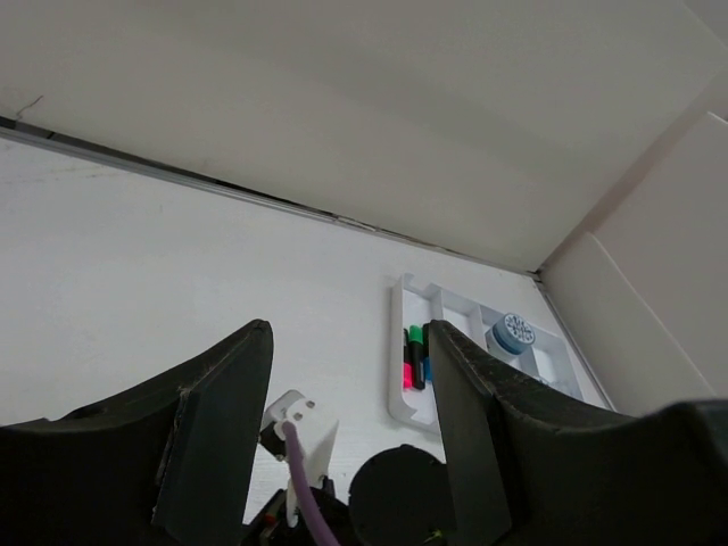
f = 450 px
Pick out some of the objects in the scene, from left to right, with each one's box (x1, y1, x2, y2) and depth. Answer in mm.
- white plastic tray: [389, 274, 582, 433]; 762 mm
- pink marker: [403, 329, 413, 389]; 629 mm
- green marker: [410, 325, 425, 390]; 661 mm

